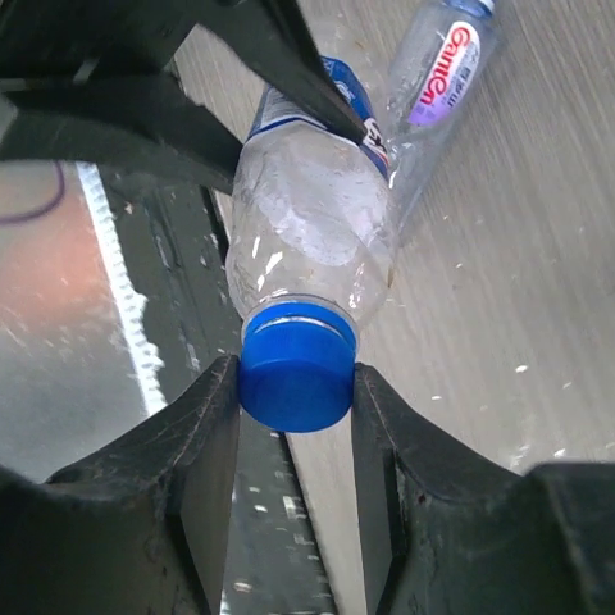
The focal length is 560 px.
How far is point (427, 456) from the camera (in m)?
0.082
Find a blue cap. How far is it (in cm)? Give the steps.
Position in the image: (297, 364)
Opposite edges: (291, 430), (302, 303)
Apparent span = √((302 − 291)² + (430 − 303)²) = 127 px
Actual span ≈ 3.2 cm
Distance = focal length × actual span / apparent span = 560 × 3.2 / 127 = 14.1 cm
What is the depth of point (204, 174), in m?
0.204
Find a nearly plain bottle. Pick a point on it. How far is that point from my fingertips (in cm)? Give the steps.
Where the fingertips would meet: at (295, 372), depth ≈ 14.9 cm
Nearly plain bottle: at (449, 41), depth ≈ 32.3 cm
Ahead = object depth − fingertip depth = 32.3 − 14.9 = 17.4 cm
Right of the fingertips ≈ 8.7 cm
Down from the fingertips ≈ -17.4 cm
Total distance = √(ahead² + right² + down²) = √(17.4² + 8.7² + (-17.4)²) = 26.1 cm
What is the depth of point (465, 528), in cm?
4.6
